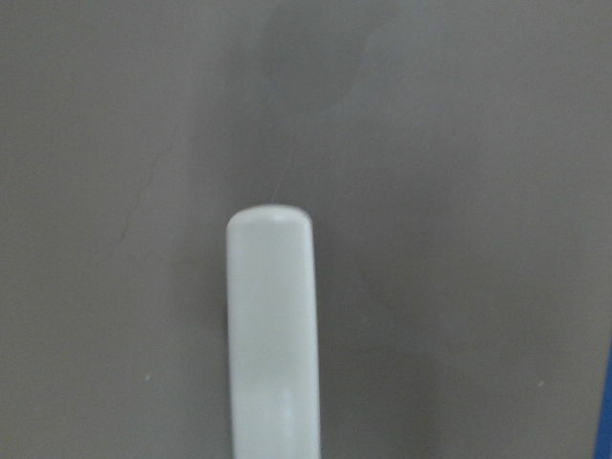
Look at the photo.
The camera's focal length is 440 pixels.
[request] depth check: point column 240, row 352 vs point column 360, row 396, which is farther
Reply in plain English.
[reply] That would be point column 360, row 396.
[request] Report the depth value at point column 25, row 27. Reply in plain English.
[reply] Maybe 247 millimetres.
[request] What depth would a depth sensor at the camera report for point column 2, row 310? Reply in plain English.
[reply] That's 246 millimetres.
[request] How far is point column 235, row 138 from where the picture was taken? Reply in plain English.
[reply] That's 247 millimetres.
